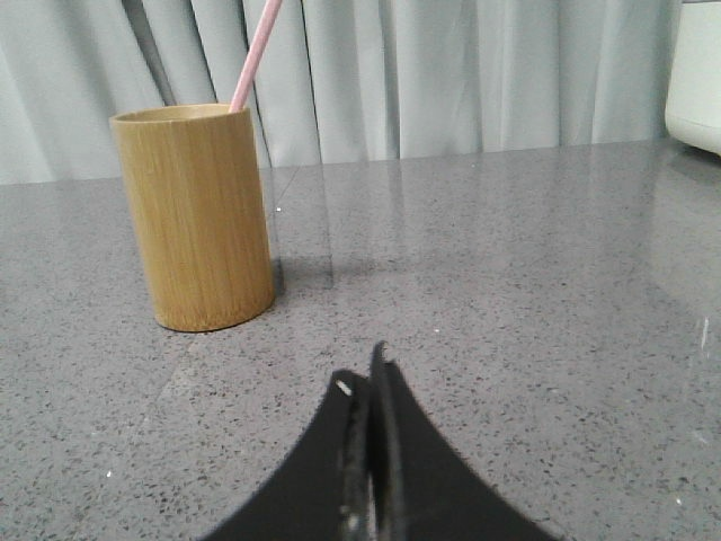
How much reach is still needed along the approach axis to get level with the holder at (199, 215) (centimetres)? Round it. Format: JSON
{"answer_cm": 21}
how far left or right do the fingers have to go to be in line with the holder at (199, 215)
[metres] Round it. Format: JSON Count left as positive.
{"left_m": 0.10}
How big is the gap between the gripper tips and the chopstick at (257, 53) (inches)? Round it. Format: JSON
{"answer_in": 10}
